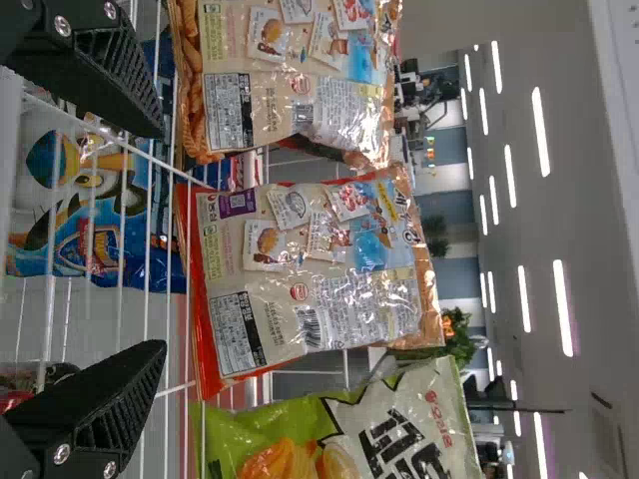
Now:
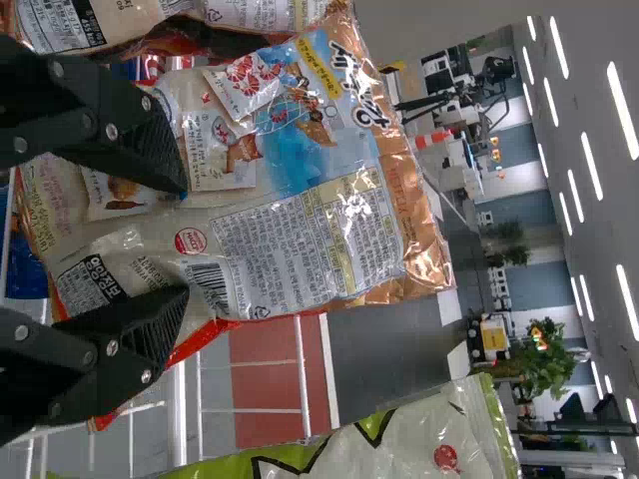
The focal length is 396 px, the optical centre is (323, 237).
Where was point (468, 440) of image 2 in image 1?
[442, 388]
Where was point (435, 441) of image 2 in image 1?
[426, 389]
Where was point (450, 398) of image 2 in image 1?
[434, 367]
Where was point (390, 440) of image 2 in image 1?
[402, 388]
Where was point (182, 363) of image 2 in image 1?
hidden
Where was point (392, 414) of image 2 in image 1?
[403, 375]
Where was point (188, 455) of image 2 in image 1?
[256, 400]
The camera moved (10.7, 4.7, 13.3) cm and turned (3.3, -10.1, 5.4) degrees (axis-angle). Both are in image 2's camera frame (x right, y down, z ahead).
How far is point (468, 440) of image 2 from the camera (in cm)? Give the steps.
Same point in image 1: (442, 388)
Lens distortion: small
Without the rotation = (442, 388) rotated by (-3.3, 10.1, -5.4) degrees = (544, 411)
Parallax in x = 544 − 468 = 76 px
Pixels from centre = 544 − 323 = 221 px
Depth = (focal length × move right − pixels from centre × move ahead) ÷ parallax = (396 × 10.7 − 221 × 13.3) ÷ 76 = (4237.2 − 2939.3) ÷ 76 = 1297.9 ÷ 76 = 17.1 cm
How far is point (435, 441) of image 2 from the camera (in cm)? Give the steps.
Same point in image 1: (426, 389)
Lens distortion: small
Without the rotation = (426, 389) rotated by (-3.3, 10.1, -5.4) degrees = (525, 413)
Parallax in x = 525 − 435 = 90 px
Pixels from centre = 525 − 323 = 202 px
Depth = (focal length × move right − pixels from centre × move ahead) ÷ parallax = (396 × 10.7 − 202 × 13.3) ÷ 90 = (4237.2 − 2686.6) ÷ 90 = 1550.6 ÷ 90 = 17.2 cm
